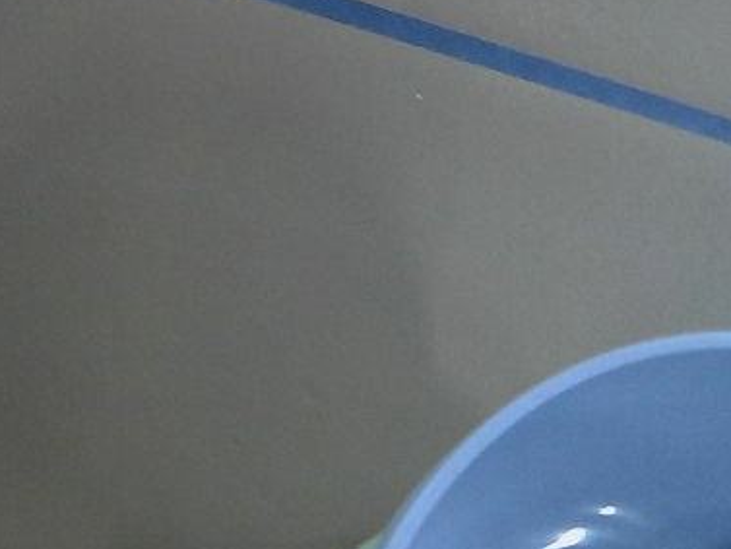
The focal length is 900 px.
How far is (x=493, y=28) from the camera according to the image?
13.14 inches

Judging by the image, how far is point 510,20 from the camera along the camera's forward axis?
336 millimetres

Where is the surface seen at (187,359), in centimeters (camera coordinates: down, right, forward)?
(2.8, -5.8, 28.8)

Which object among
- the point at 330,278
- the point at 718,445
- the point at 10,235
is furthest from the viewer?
the point at 330,278

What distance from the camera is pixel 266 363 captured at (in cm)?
29.6

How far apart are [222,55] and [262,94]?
19 mm

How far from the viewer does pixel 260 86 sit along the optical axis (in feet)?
0.996

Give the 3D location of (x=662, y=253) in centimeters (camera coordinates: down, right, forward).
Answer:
(-0.8, 10.9, 34.8)

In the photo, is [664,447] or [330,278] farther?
[330,278]

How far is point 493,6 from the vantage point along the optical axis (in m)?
0.334

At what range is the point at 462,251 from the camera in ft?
1.056

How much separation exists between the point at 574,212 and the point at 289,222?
107 mm

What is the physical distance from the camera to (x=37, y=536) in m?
0.268

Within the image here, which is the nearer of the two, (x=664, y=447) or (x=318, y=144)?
(x=664, y=447)

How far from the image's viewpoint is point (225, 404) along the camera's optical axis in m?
0.291

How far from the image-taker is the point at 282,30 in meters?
0.308

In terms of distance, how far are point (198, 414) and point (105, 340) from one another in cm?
3.8

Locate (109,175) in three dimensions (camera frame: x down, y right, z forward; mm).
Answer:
(-32, -83, 285)

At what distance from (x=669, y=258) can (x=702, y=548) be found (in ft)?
0.495

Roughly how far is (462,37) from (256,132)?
0.084 metres

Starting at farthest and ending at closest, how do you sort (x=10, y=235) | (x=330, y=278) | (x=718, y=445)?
(x=330, y=278)
(x=10, y=235)
(x=718, y=445)

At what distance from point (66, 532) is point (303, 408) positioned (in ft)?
0.279

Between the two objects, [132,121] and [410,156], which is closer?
[132,121]
